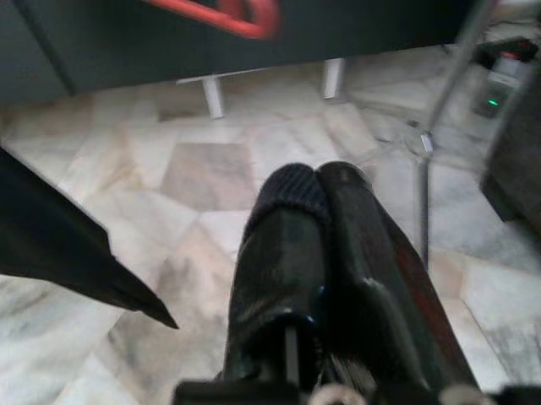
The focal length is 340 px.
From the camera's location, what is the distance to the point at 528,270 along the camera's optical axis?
0.817 m

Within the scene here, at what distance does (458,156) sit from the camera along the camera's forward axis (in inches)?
40.07

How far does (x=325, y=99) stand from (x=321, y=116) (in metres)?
0.086

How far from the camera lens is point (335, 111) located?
3.782ft

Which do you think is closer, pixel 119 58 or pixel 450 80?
pixel 450 80

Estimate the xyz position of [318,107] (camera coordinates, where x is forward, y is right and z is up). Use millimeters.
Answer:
(1167, 161, 310)

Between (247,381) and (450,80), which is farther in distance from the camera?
(450,80)

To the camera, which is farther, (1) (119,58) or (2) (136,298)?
(1) (119,58)

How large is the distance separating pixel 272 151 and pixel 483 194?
604mm

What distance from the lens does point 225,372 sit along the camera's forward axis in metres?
0.076

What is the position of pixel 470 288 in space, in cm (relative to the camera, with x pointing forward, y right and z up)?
(80.0, 46.6, -20.9)

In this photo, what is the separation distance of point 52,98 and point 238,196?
557 millimetres

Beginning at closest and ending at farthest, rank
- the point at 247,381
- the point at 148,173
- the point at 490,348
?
the point at 247,381 → the point at 490,348 → the point at 148,173

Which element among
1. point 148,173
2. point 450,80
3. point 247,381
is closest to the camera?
point 247,381

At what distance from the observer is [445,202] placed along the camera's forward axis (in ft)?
3.051

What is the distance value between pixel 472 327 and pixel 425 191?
0.340 metres

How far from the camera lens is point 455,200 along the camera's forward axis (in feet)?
3.059

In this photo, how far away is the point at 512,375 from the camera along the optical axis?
2.271 feet

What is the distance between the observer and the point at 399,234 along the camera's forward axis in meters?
0.079

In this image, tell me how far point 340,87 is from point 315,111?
157 mm

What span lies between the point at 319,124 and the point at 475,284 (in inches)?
24.98

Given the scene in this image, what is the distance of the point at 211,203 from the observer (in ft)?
3.138

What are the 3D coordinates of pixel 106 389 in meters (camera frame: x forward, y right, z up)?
(0.704, -0.339, -0.393)
